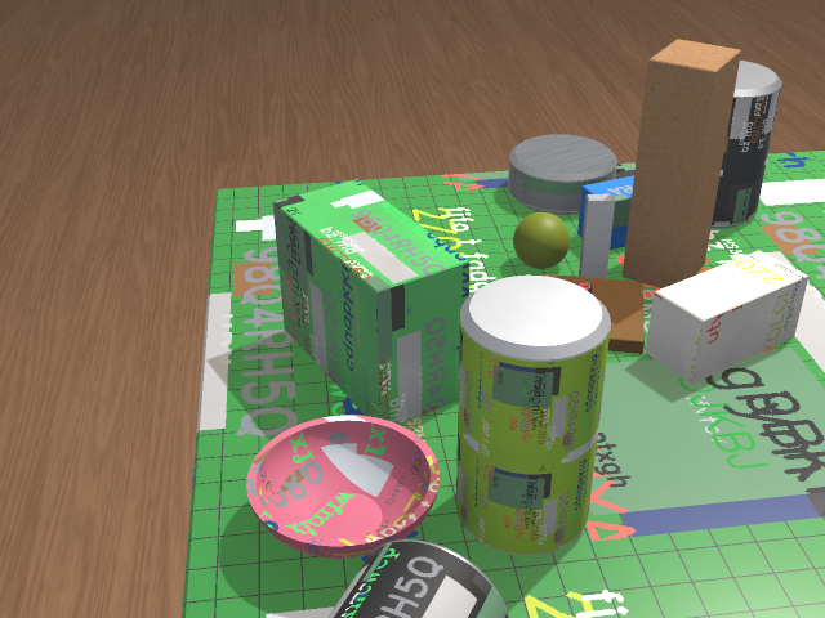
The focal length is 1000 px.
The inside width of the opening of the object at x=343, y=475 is 8.4 cm.
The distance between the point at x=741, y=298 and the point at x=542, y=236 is 14.8 cm.
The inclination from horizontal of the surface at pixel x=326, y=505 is 1 deg.
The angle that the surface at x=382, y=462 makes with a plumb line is 46 deg.
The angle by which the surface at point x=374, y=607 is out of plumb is 75 deg.
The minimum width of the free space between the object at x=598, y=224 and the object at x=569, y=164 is 9.2 cm.
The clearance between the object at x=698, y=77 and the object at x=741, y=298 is 3.8 cm.
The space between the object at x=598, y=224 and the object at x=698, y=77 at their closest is 1.3 cm.
